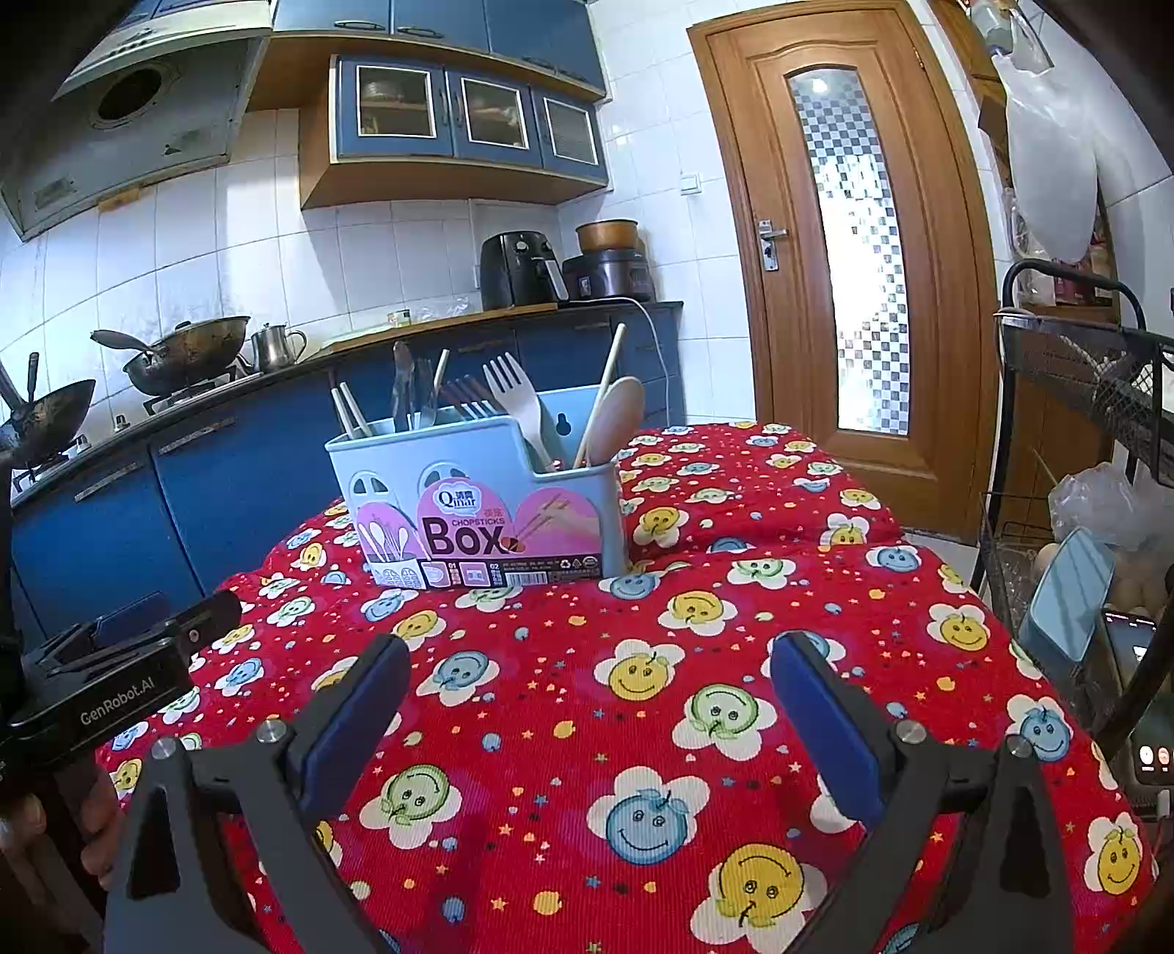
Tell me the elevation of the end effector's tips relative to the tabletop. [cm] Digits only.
5.8
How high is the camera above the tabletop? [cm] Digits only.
14.1
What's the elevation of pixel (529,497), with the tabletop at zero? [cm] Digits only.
5.5
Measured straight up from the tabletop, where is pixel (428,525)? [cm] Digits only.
4.5
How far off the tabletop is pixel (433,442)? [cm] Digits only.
9.6
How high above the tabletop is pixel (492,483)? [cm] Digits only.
6.6
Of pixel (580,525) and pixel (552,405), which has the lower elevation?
pixel (580,525)
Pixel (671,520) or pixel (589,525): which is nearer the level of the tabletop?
pixel (671,520)
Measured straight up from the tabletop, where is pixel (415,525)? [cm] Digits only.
4.5
